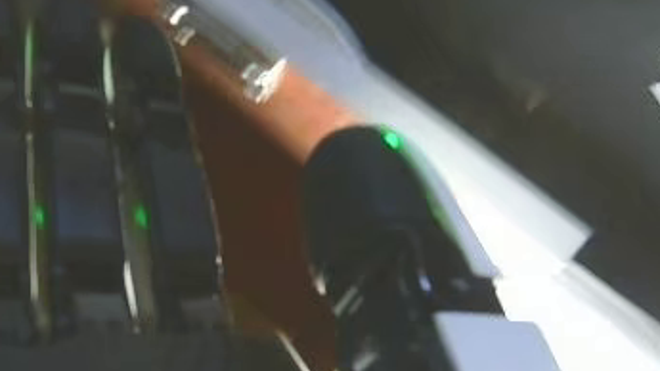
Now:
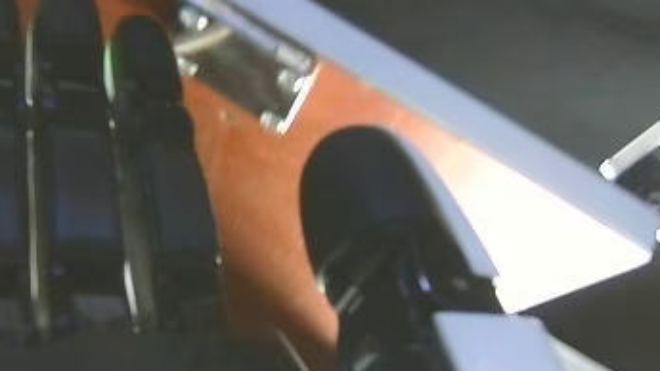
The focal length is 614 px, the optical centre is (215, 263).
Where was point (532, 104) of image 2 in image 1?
[600, 39]
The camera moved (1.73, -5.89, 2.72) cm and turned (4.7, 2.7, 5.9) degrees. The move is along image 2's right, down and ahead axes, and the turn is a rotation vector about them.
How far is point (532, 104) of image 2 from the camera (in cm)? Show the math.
In image 1: (600, 39)
Lens distortion: too large to triangulate
Estimated depth: about 70.7 cm
